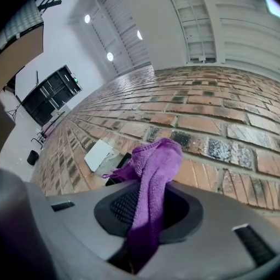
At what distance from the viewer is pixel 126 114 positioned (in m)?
0.344

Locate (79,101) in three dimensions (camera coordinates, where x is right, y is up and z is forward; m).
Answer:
(-3.762, 2.303, 4.234)

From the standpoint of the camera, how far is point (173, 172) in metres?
0.096

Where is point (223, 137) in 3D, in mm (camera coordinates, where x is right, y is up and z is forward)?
(170, 6, 121)

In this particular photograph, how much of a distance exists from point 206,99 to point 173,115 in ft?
0.451

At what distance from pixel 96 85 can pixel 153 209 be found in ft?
20.927

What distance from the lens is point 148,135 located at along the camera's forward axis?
21.2cm

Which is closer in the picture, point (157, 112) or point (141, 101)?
point (157, 112)

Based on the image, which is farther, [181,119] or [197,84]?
[197,84]

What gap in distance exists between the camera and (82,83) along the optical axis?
3.973 meters

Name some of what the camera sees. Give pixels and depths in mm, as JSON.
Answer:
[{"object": "white panel", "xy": [99, 155], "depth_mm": 239}, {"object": "cloth", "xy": [152, 169], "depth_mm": 95}]

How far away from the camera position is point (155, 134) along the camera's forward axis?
0.673ft

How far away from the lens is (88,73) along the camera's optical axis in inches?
154.81

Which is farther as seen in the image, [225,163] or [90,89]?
[90,89]

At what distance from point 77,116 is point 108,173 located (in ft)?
3.854

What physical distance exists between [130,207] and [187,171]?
104 mm

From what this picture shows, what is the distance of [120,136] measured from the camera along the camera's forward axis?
0.262 metres

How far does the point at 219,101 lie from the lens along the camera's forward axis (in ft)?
0.569
